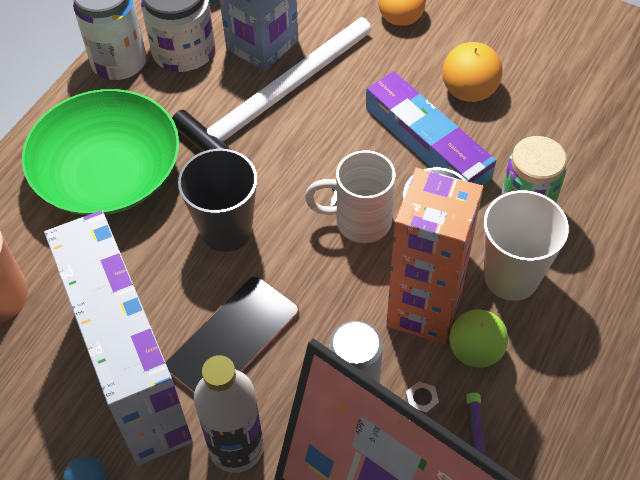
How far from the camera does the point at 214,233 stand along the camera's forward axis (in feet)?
3.827

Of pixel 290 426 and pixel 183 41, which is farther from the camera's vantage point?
pixel 183 41

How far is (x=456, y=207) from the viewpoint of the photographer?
97.8cm

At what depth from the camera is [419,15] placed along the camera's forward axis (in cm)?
138.1

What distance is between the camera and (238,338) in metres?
1.138

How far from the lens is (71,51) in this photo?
97.63 inches

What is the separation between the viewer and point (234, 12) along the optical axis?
131.0 cm

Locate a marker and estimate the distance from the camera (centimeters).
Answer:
[476,422], 107.2 centimeters

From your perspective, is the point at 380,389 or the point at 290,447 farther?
the point at 290,447

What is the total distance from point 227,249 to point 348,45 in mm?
353

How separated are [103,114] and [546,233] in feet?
1.899

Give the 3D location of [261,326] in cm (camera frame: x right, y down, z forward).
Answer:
(-6.7, 9.8, 114.6)

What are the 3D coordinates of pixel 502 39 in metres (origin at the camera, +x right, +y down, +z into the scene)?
(0.252, -0.277, 1.391)

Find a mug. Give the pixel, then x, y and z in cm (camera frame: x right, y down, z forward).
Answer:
(358,209), at (4.4, -3.5, 115.6)

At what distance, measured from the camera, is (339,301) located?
117.1cm

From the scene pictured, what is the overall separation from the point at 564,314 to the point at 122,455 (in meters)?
0.519

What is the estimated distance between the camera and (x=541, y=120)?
1.312 m

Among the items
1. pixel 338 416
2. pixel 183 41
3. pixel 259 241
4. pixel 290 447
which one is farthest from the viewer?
pixel 183 41

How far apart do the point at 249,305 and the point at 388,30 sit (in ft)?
1.556
